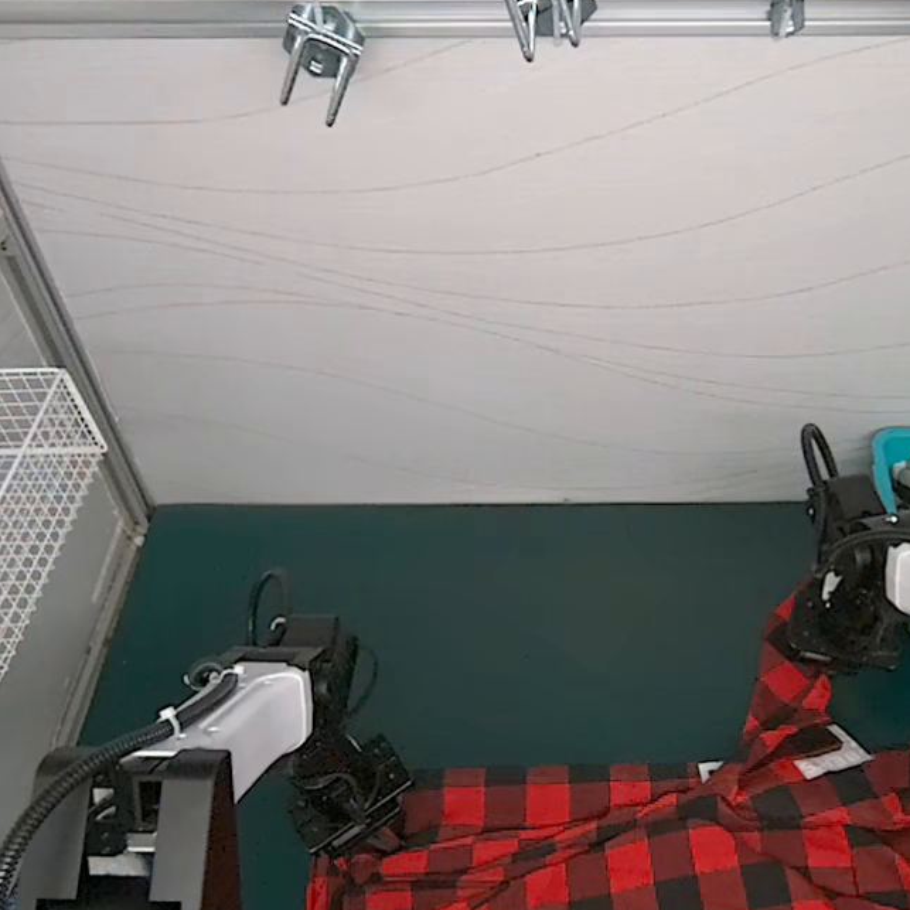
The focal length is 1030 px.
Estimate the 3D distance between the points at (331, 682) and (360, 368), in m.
0.487
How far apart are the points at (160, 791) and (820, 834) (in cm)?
61.1
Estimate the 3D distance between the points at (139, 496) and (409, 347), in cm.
40.5
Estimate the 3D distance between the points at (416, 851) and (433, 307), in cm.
55.0
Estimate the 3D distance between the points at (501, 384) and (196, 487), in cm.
41.1
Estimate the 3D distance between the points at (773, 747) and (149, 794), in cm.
60.3
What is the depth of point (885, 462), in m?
1.158
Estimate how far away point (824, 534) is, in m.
0.915
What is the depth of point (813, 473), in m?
0.929
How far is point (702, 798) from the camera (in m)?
0.949
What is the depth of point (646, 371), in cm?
114.4
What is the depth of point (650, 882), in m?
0.910
